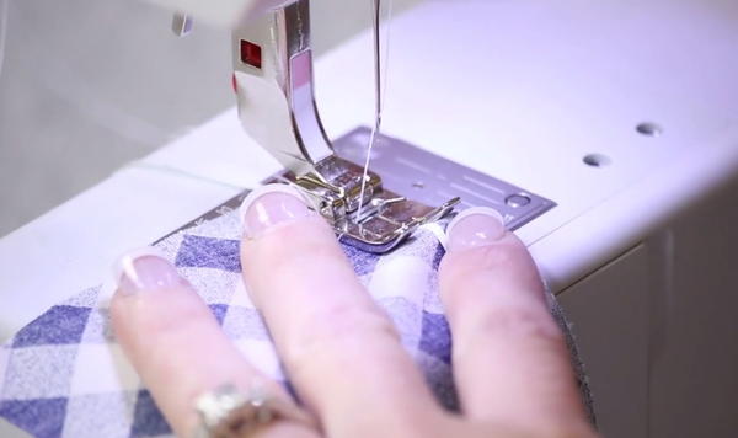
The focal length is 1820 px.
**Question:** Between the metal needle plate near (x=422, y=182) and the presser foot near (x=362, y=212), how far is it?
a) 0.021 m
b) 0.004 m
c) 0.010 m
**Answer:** a) 0.021 m

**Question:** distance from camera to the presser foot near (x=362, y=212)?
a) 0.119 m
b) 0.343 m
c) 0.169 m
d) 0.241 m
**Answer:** b) 0.343 m

